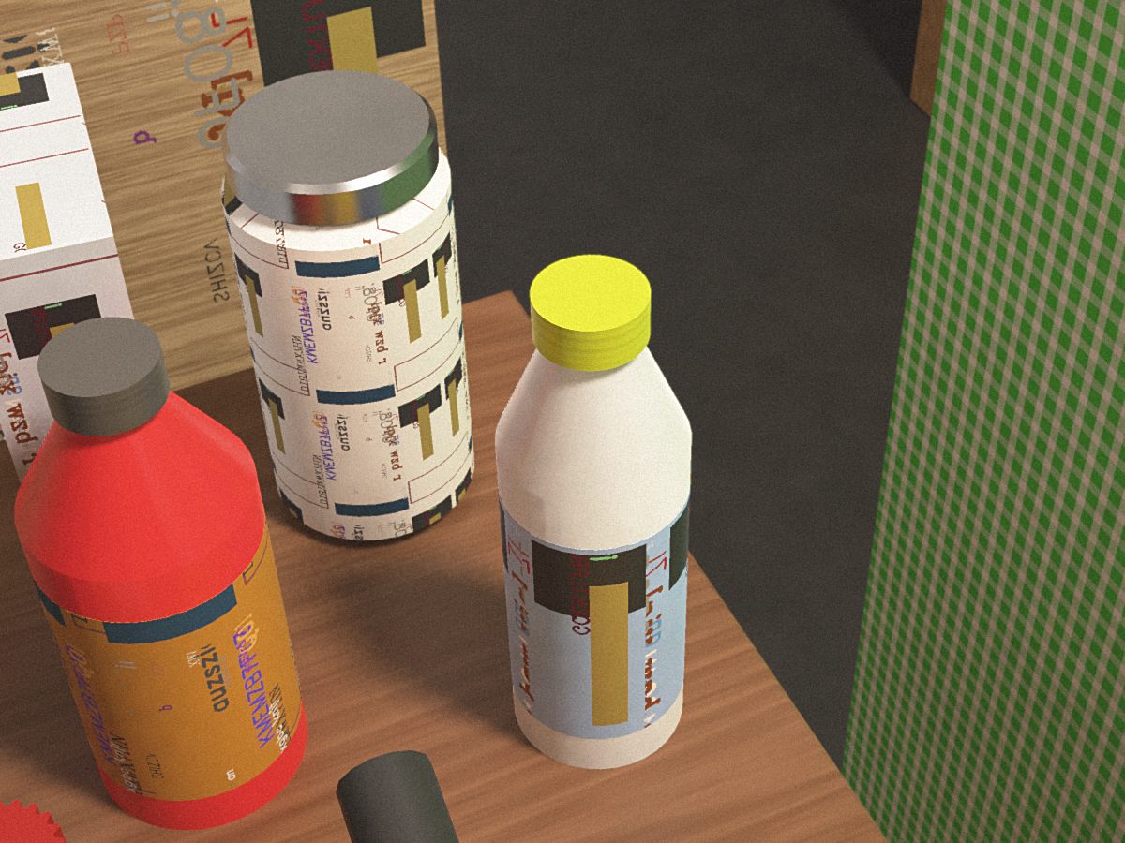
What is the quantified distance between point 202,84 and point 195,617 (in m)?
0.301

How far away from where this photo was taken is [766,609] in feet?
4.911

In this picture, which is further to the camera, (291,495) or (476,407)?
(476,407)

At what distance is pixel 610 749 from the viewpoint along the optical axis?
1.736 ft

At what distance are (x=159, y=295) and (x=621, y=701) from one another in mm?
333

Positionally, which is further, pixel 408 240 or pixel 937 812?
pixel 937 812

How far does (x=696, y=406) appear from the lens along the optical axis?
1.681 meters

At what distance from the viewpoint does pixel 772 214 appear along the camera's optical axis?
1897 mm

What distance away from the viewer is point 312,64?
71.4 centimetres

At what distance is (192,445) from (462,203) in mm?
1491

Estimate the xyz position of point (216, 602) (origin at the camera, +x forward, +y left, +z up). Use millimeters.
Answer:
(467, 91, -47)

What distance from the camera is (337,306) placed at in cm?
52.9

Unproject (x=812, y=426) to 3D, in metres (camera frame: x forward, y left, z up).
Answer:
(1.657, -0.232, -0.005)

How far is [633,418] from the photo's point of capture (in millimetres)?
452

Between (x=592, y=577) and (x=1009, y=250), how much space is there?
0.330 meters

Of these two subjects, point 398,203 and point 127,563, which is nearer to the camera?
point 127,563

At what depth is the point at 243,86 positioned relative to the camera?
0.708 m

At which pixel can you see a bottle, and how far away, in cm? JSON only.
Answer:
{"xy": [594, 522], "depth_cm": 46.1}
